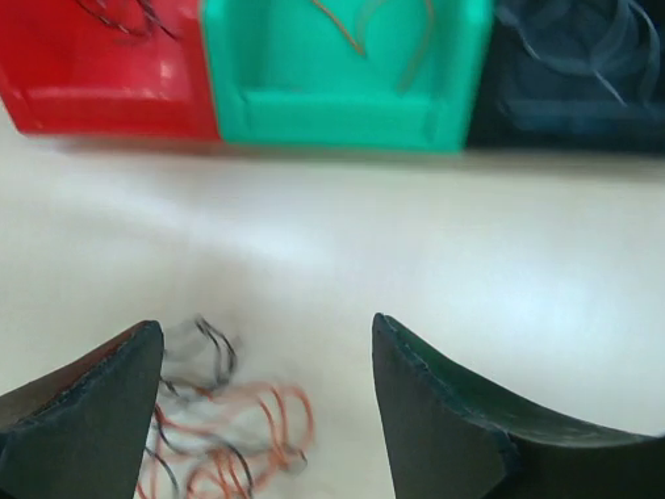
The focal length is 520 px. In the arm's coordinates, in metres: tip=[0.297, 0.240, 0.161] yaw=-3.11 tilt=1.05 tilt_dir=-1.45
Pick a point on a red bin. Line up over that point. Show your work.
Red bin: at (54, 13)
Where the gripper would land: (317, 340)
Offset right in the image ≈ -0.145 m
Offset up in the image ≈ 0.190 m
Image right, in the arm's axes = (cos(yaw), sin(yaw)) = (cos(-3.11), sin(-3.11)) = (-1.000, -0.032)
Image up, in the arm's axes = (-sin(yaw), cos(yaw)) = (0.032, -1.000)
Move = offset right * image right + offset up * image up = -0.145 * (-1.000, -0.032) + 0.190 * (0.032, -1.000) = (0.151, -0.185) m
Target = tip + move = (0.297, 0.240) + (0.151, -0.185) = (0.448, 0.055) m
Length of the move = sqrt(0.151^2 + (-0.185)^2) = 0.239 m
Lined up before moving (within 0.02 m)? 0.239 >= 0.02, so no
